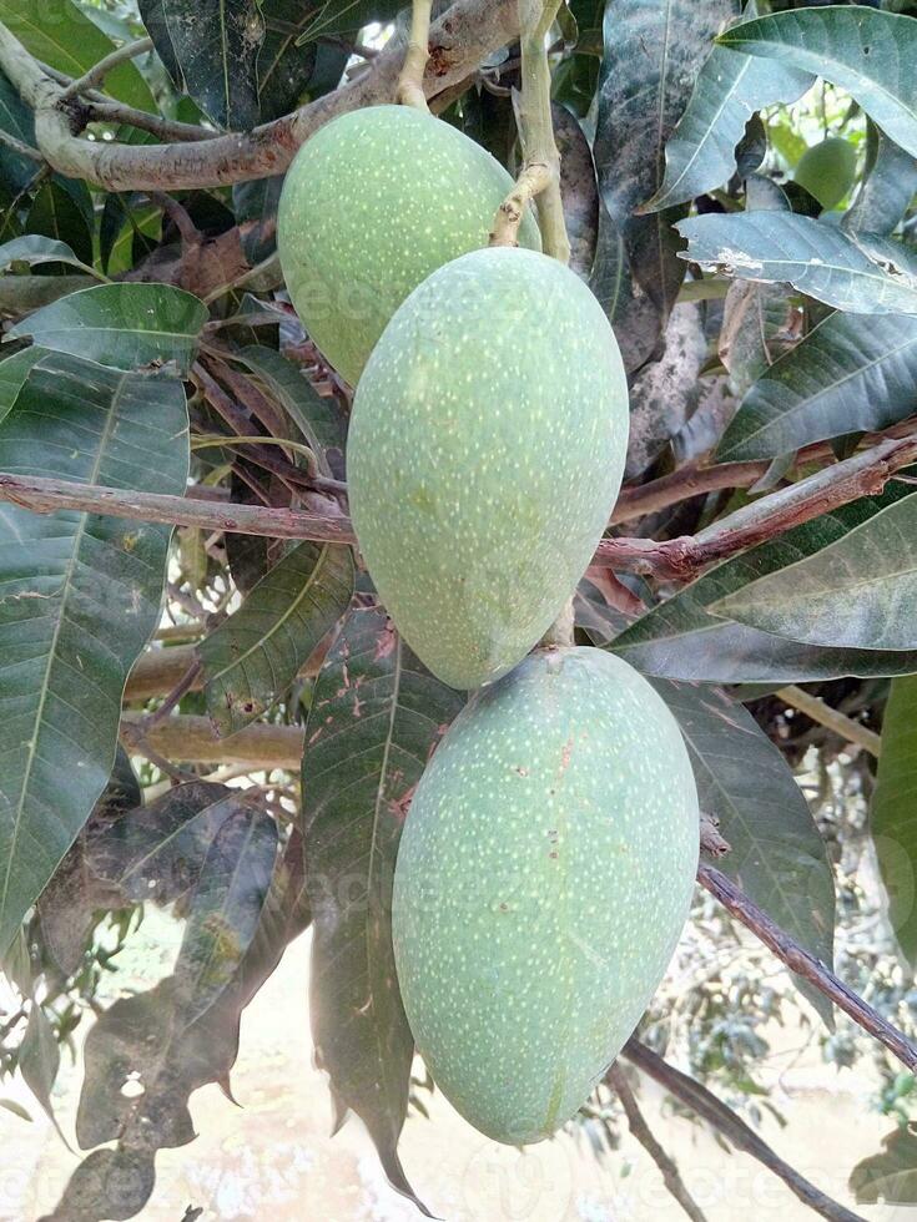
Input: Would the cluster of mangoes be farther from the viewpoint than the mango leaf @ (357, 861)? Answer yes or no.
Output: No.
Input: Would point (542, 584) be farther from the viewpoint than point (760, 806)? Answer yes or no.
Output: No.
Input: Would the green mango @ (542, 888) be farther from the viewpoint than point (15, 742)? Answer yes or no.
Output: No.
